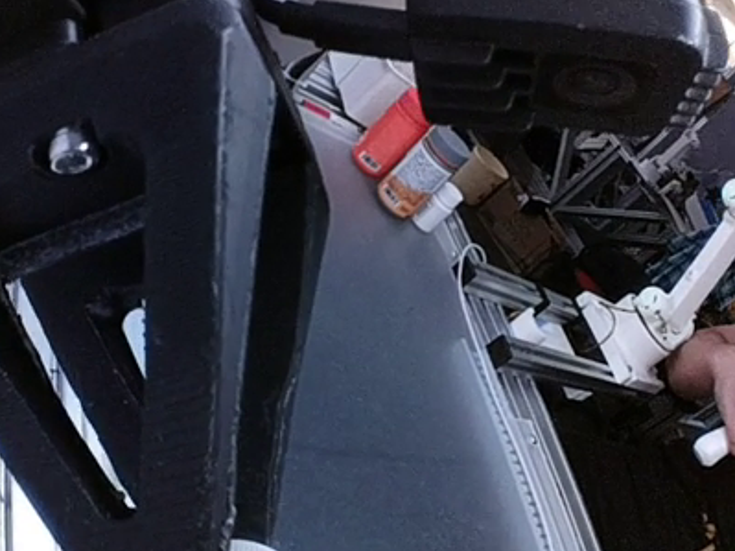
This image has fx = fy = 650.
From the viewpoint of this photo, the point at column 334, row 109 is 82.5 cm away.
Looking at the point at column 417, row 13 and the point at column 573, row 236, the camera sits closer to the point at column 417, row 13.
Judging by eye, the point at column 245, row 140 is 8.2 cm from the camera.
Measured in 3D, the distance from the point at column 476, row 10 to the point at column 417, row 13 is 0.9 cm.
Along the camera's viewing axis, the point at column 476, row 10 is 8.9 cm out.
